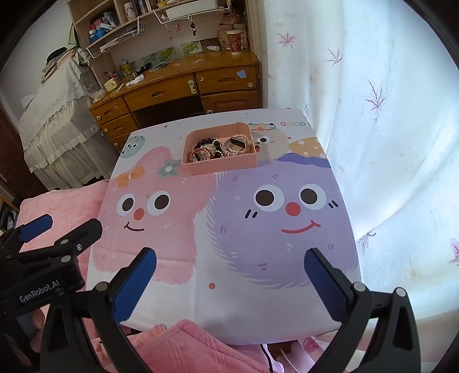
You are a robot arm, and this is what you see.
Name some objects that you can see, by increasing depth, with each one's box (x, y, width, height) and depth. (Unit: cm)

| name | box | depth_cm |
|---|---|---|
| pearl bracelet | [223, 134, 28, 22] | 46.2 |
| wooden desk | [89, 51, 172, 100] | 81.7 |

